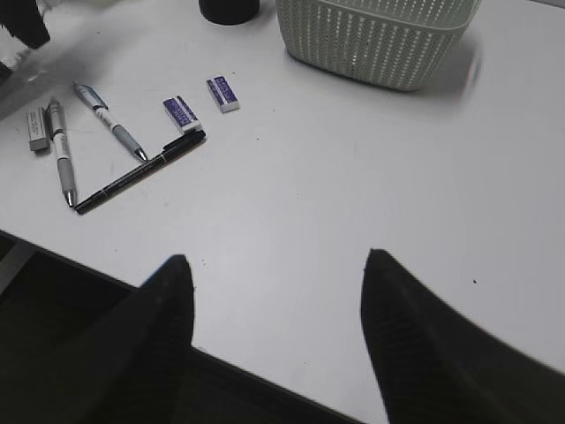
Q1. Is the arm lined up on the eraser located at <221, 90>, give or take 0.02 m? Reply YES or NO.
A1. NO

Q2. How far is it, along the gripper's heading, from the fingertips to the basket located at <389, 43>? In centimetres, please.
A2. Looks like 34.8 cm.

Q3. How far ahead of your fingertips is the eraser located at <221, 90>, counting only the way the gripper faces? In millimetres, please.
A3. 369 mm from the fingertips.

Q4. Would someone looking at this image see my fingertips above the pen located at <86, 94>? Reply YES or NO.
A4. NO.

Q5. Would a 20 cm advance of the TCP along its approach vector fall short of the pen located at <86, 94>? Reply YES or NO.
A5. YES

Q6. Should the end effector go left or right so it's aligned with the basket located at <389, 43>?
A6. It's right for the basket located at <389, 43>.

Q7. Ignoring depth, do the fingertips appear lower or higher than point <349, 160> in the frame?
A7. The fingertips are lower in the frame.

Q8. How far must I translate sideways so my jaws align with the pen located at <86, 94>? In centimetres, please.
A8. Looks like 19.5 cm to the left.

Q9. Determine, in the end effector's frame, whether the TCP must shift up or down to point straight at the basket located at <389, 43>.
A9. You'd move up.

